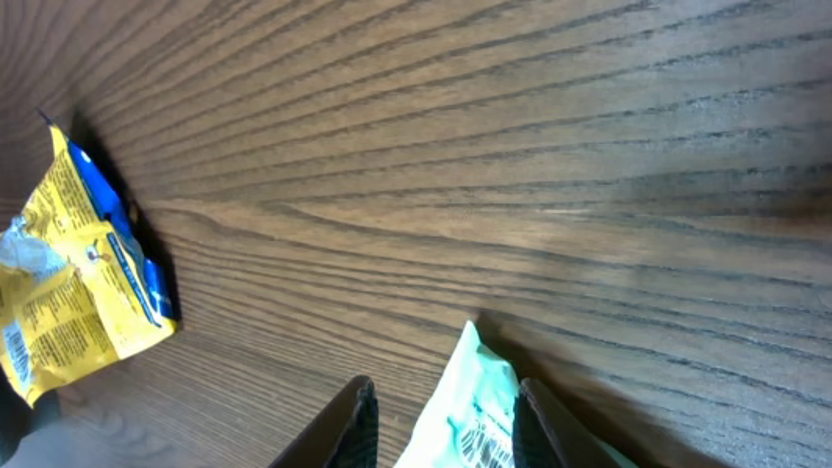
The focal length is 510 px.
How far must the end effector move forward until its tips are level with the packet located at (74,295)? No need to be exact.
I'd say 18cm.
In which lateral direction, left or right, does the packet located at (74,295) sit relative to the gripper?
Left.
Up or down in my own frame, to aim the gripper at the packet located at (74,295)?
You'd move down.
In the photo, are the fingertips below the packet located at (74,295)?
Yes.
